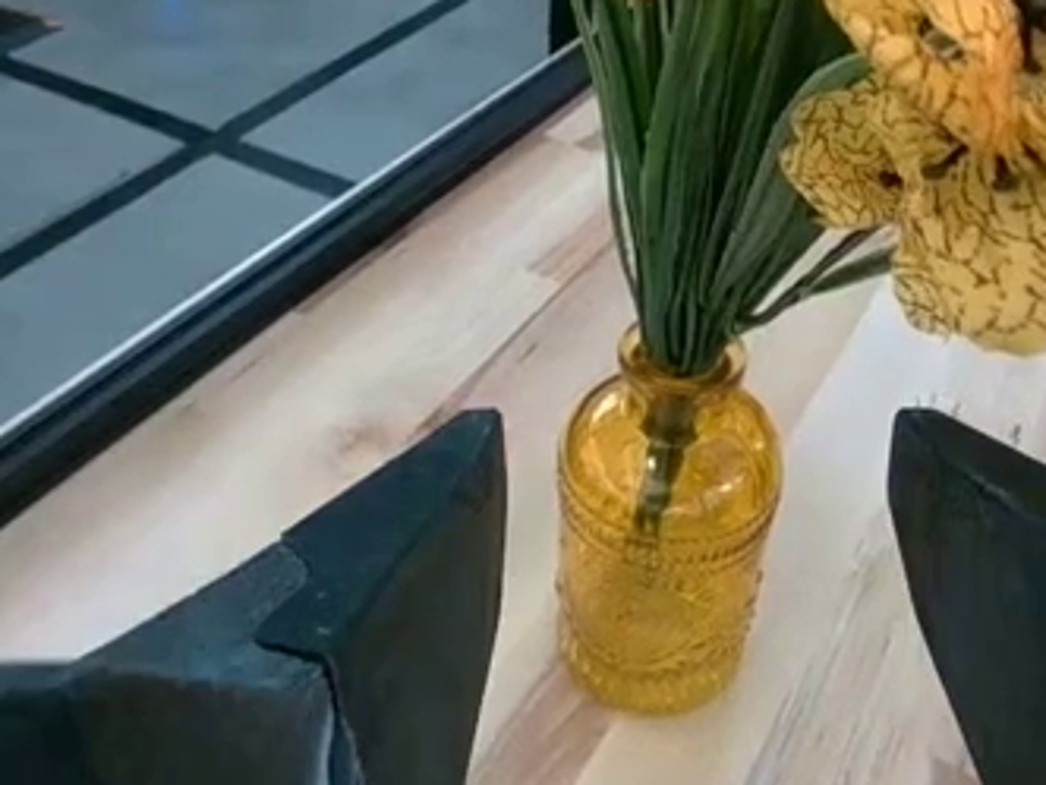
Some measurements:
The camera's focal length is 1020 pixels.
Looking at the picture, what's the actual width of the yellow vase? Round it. Best guess: 0.06 m.
